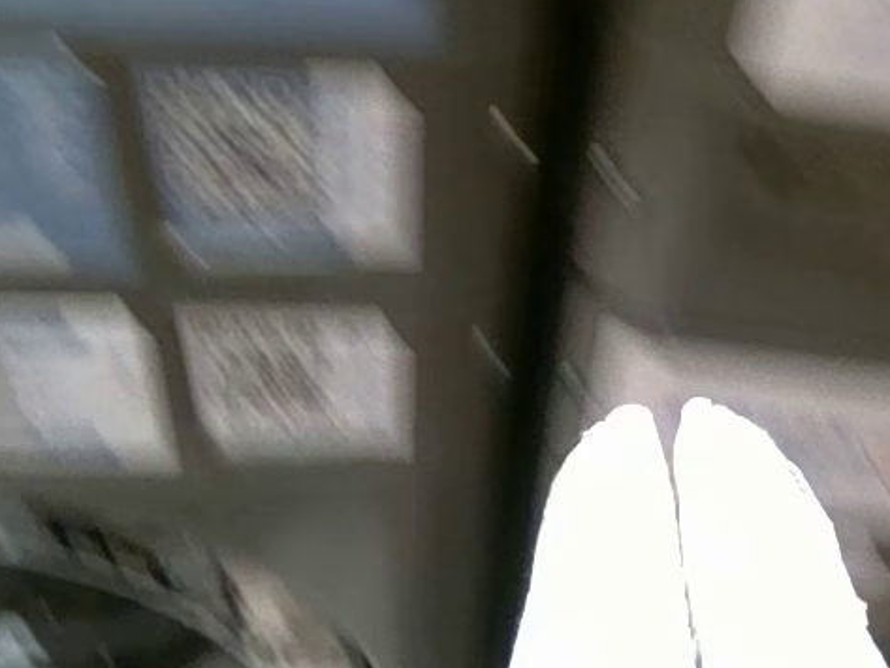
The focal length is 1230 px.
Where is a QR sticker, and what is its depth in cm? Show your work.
Location: (300, 369)
Endpoints: (188, 380), (410, 383)
Apparent size = √((410 − 188)² + (383 − 380)²) = 222 px
Physical size ≈ 11.0 cm
Distance = focal length × physical size ÷ apparent size = 1230 × 11.0 ÷ 222 = 60.9 cm
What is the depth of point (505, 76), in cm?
50.9
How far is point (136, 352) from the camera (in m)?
0.593
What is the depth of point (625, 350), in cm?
60.4
